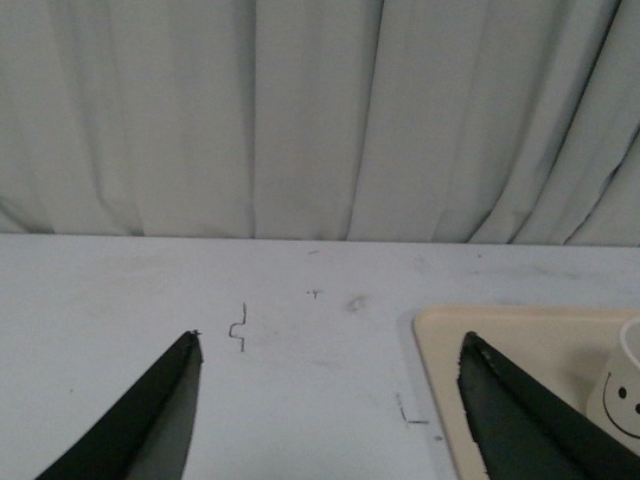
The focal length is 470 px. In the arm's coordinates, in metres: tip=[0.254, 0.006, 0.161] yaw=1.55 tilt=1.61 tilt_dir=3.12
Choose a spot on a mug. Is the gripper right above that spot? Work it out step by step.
Mug: pixel (632, 389)
Going straight down, the gripper lands: below the picture
Gap right in the picture ≈ 0.247 m
Gap up in the picture ≈ 0.158 m
Picture right, in the arm's axes = (cos(yaw), sin(yaw)) = (cos(1.55), sin(1.55)) = (0.021, 1.000)
Picture up, in the arm's axes = (-sin(yaw), cos(yaw)) = (-1.000, 0.021)
Move = gap right * picture right + gap up * picture up = 0.247 * (0.021, 1.000) + 0.158 * (-1.000, 0.021) = (-0.153, 0.250) m
Goal = tip + move = (0.254, 0.006) + (-0.153, 0.250) = (0.101, 0.256) m
Distance to move = sqrt((-0.153)^2 + 0.250^2) = 0.293 m
Lined up (within 0.02 m)? 0.293 >= 0.02, so no
